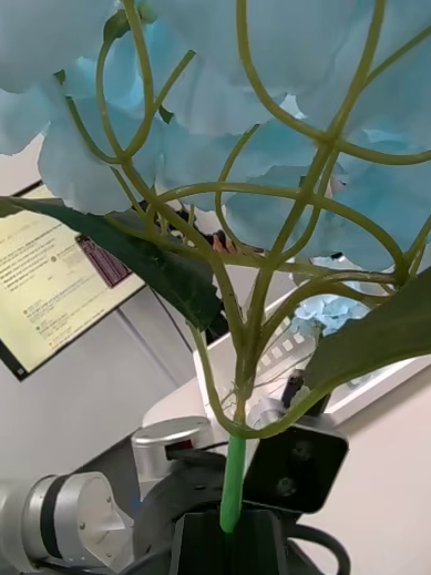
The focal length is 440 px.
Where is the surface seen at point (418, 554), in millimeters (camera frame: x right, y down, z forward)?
(193, 255, 398)

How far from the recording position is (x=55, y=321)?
1.892 metres

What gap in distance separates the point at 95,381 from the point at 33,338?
0.693 m

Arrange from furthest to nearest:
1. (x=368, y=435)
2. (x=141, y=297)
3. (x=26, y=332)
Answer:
(x=141, y=297) → (x=26, y=332) → (x=368, y=435)

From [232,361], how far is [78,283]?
4.375 ft

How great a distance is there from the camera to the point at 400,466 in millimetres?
492

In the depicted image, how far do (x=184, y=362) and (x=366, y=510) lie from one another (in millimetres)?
2067

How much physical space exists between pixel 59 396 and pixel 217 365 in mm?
1916

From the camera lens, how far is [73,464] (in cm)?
258.8

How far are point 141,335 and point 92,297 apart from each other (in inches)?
19.00

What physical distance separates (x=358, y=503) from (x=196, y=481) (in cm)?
30.8

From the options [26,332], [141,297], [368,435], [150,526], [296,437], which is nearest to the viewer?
[296,437]

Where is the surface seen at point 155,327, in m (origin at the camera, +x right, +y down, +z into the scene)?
(-0.328, 0.220, 2.388)

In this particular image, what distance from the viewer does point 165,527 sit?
0.712 ft

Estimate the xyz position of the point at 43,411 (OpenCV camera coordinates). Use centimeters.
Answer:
(-97.5, 70.5, 243.9)

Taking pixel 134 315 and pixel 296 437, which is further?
pixel 134 315

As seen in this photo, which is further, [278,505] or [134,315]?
[134,315]

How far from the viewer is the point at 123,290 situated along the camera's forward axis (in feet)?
6.737

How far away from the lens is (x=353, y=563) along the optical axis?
42.5cm

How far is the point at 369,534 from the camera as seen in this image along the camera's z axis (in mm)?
443

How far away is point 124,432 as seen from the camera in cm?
259.0

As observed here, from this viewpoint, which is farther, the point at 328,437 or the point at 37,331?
the point at 37,331

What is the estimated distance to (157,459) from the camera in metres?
0.310
